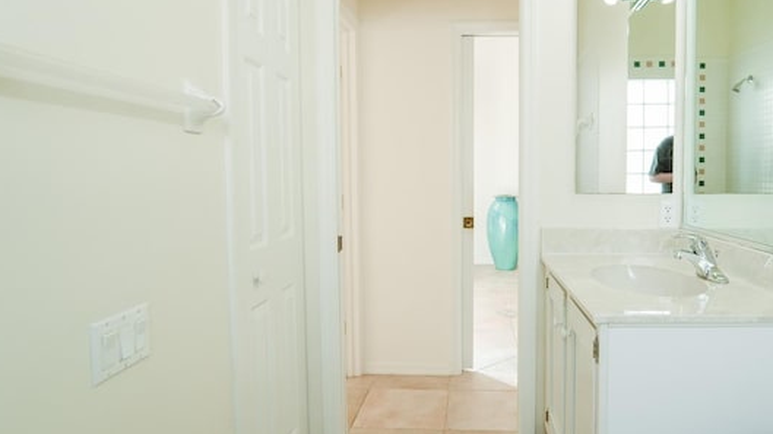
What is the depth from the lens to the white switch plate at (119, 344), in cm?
93.0
